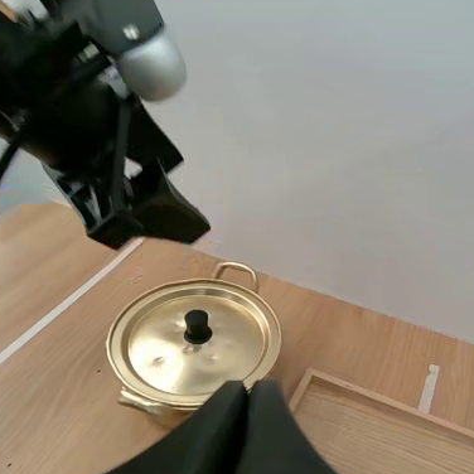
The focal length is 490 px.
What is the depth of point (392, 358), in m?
0.583
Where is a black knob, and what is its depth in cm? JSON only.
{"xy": [198, 333], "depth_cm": 47.4}
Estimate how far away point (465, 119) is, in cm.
46.3
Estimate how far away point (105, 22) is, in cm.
22.0
